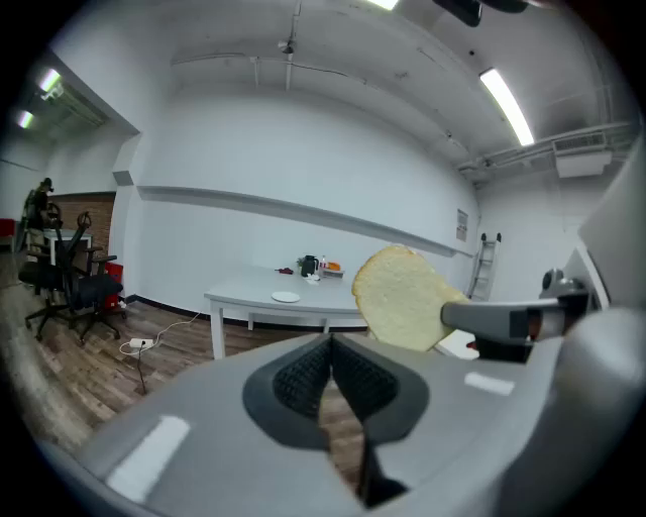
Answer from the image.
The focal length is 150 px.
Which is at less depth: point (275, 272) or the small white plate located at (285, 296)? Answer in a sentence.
Between the small white plate located at (285, 296) and point (275, 272), the nearer to the camera turns out to be the small white plate located at (285, 296).
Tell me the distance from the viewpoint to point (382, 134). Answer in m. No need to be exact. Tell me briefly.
Point (382, 134) lies at roughly 1.63 meters from the camera.
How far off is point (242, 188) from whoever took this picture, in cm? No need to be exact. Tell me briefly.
The camera is separated from point (242, 188) by 133 centimeters.
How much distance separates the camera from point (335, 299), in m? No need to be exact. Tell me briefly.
The distance from the camera to point (335, 299) is 0.91 meters.
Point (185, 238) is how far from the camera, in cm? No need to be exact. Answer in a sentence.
Seen from the camera, point (185, 238) lies at a depth of 133 centimeters.
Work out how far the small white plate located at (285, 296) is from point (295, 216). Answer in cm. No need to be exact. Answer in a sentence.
Taking depth into account, the small white plate located at (285, 296) and point (295, 216) are 106 centimeters apart.
